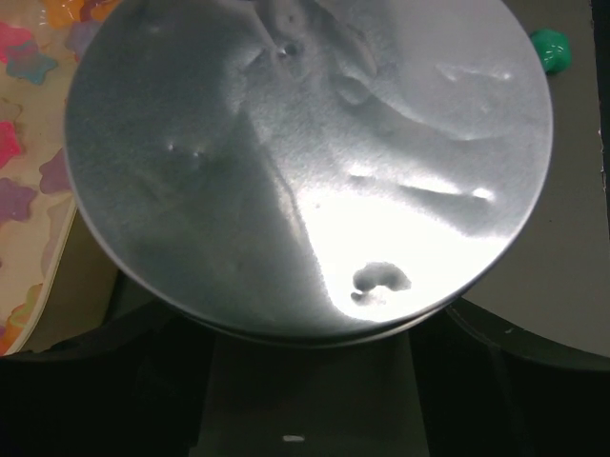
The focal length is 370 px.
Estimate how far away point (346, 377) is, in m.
0.140
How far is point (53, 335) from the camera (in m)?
0.115
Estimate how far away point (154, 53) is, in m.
0.066
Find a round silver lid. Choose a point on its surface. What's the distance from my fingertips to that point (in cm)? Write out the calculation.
Where the fingertips would meet: at (312, 277), depth ≈ 14.9 cm
Round silver lid: at (303, 168), depth ≈ 6.1 cm
Ahead = object depth - fingertip depth = 6.1 - 14.9 = -8.8 cm
Right of the fingertips ≈ -0.2 cm
Down from the fingertips ≈ -2.9 cm
Total distance = √(ahead² + right² + down²) = √((-8.8)² + (-0.2)² + (-2.9)²) = 9.3 cm
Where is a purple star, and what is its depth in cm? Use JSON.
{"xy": [15, 197], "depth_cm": 15.7}
